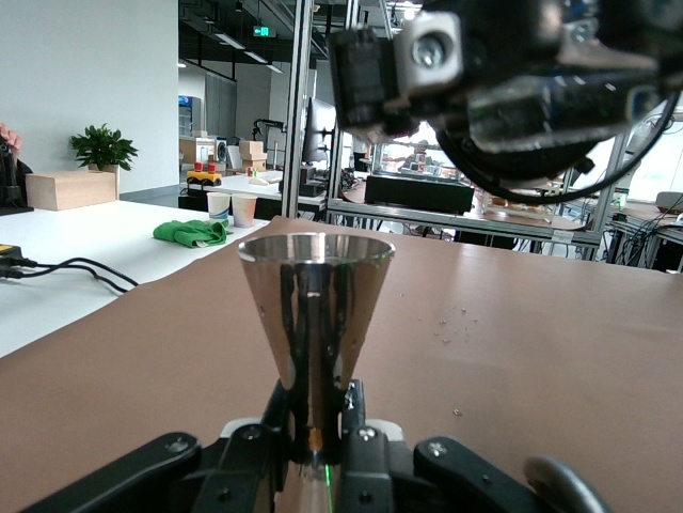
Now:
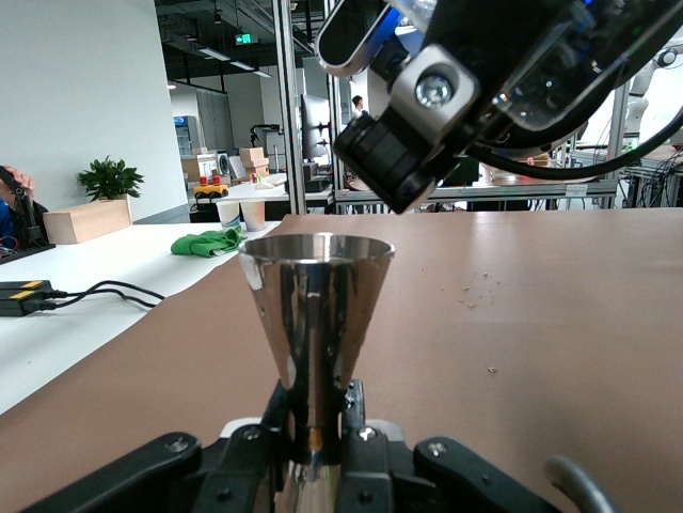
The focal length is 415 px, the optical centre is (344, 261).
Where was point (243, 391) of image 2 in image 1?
[203, 398]
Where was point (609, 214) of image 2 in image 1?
[590, 266]
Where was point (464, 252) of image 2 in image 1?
[446, 284]
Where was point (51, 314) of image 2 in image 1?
[16, 283]
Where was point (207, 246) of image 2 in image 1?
[191, 236]
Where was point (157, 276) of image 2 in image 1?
[134, 259]
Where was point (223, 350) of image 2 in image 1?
[189, 350]
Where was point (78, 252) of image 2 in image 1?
[56, 220]
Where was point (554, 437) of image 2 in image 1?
hidden
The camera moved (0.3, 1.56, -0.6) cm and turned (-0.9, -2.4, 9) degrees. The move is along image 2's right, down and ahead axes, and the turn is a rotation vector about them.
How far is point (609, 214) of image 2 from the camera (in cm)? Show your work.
Match in image 1: (590, 266)
Lens distortion: small
Corrected for the turn = (590, 266) rotated by (0.9, 2.4, -9) degrees = (611, 219)
Parallax in y = 219 - 214 = 5 px, too small to triangulate
Depth ~ 108.7 cm
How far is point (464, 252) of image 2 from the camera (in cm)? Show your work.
Match in image 1: (446, 284)
Lens distortion: small
Corrected for the turn = (446, 284) rotated by (0.9, 2.4, -9) degrees = (466, 260)
Parallax in y = 260 - 252 = 8 px, too small to triangulate
Depth ~ 83.2 cm
